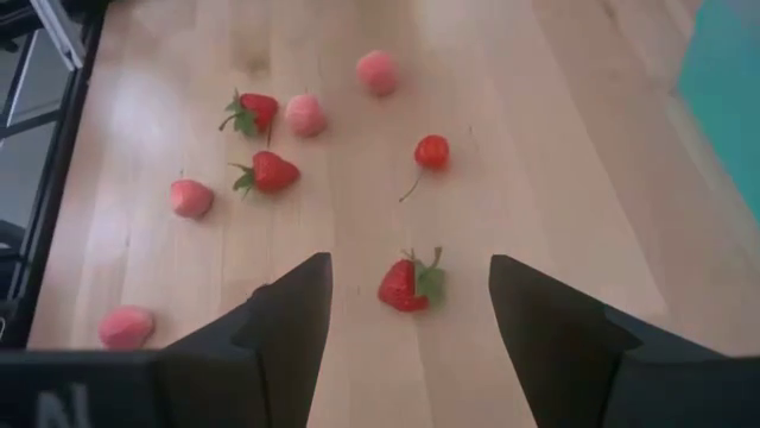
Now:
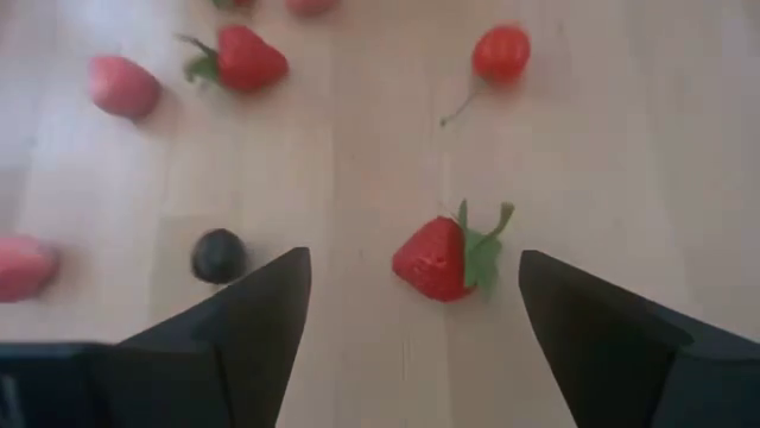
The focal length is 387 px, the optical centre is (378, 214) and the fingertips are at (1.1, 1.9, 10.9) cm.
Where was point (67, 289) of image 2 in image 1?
[161, 339]
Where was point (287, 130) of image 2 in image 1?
[302, 215]
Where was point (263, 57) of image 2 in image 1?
[283, 170]
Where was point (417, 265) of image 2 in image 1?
[391, 291]
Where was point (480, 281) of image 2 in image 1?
[429, 295]
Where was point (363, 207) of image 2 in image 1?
[356, 259]
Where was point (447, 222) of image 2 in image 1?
[405, 262]
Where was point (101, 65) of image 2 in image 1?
[178, 187]
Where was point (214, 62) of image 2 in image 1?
[251, 177]
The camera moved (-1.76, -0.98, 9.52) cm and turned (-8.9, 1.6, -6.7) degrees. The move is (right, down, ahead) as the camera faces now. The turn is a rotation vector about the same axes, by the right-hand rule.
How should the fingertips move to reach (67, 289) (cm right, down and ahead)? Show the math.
Same point in image 1: (161, 339)
Lens distortion: small
With the camera's turn undone = (161, 339) rotated by (8.9, -1.6, 6.7) degrees = (144, 251)
Disparity in x = 144 - 67 = 77 px
Pixels from centre = 144 - 378 = -234 px
Depth = (focal length * move right - pixels from centre * move ahead) / disparity = (387 * (-1.76) - (-234) * 9.52) / 77 = (-681.12 - (-2227.68)) / 77 = 1546.56 / 77 = 20.1 cm
Right of the camera ≈ -16.4 cm
Down from the camera ≈ 4.0 cm
From the fingertips = (right, down, depth) - fingertips = (-16.4, 4.0, 20.1) - (1.1, 1.9, 10.9) = (-17.5, 2.1, 9.2) cm
Between the fingers? no
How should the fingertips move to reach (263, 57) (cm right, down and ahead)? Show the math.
Same point in image 1: (283, 170)
Lens distortion: small
With the camera's turn undone = (283, 170) rotated by (8.9, -1.6, 6.7) degrees = (278, 95)
Disparity in y = 95 - 57 = 38 px
Pixels from centre = 95 - 214 = -119 px
Depth = (focal length * move down - pixels from centre * move ahead) / disparity = (387 * (-0.98) - (-119) * 9.52) / 38 = (-379.26 - (-1132.88)) / 38 = 753.62 / 38 = 19.8 cm
Right of the camera = (x - centre x) * depth / focal length = (263 - 378) * 19.8 / 387 = -5.9 cm
Down from the camera = (y - centre y) * depth / focal length = (57 - 214) * 19.8 / 387 = -8.0 cm
From the fingertips = (right, down, depth) - fingertips = (-5.9, -8.0, 19.8) - (1.1, 1.9, 10.9) = (-7.0, -9.9, 8.9) cm
Between the fingers? no
